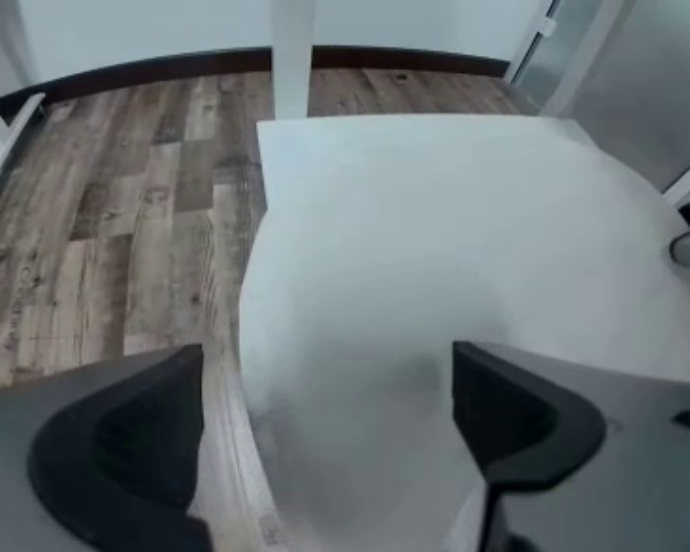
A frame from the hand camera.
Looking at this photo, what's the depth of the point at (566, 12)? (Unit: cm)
The point at (566, 12) is at a depth of 69.2 centimetres.
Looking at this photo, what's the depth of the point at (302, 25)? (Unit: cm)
The point at (302, 25) is at a depth of 13.8 centimetres.
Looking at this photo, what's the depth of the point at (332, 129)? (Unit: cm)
The point at (332, 129) is at a depth of 20.6 centimetres.
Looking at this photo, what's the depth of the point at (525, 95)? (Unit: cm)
The point at (525, 95) is at a depth of 109.8 centimetres.
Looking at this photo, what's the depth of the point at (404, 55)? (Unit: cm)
The point at (404, 55) is at a depth of 95.1 centimetres.
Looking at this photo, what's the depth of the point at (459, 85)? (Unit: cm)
The point at (459, 85) is at a depth of 103.2 centimetres.
